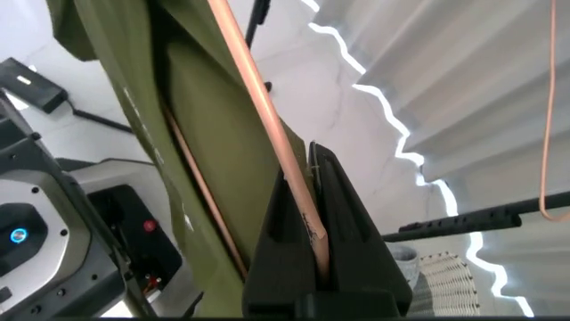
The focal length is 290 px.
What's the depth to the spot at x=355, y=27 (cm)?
142
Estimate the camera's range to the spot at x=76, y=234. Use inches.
13
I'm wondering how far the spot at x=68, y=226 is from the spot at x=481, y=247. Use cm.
158
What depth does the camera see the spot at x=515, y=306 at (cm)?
131
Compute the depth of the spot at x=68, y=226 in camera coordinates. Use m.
0.32
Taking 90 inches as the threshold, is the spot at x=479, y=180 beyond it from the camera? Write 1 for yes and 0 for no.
0
